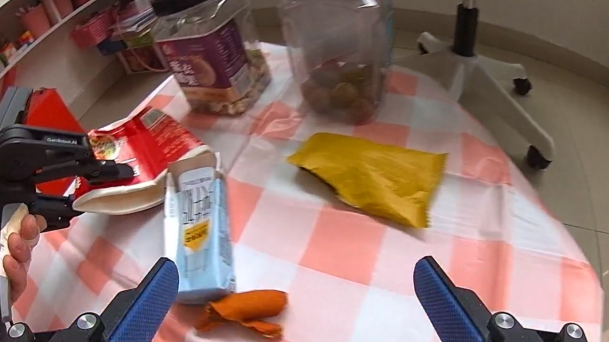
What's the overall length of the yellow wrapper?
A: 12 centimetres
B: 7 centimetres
A
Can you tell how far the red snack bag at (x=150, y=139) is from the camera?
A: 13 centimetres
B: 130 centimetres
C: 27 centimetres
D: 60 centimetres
C
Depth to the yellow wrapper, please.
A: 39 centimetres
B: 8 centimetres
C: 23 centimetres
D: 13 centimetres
C
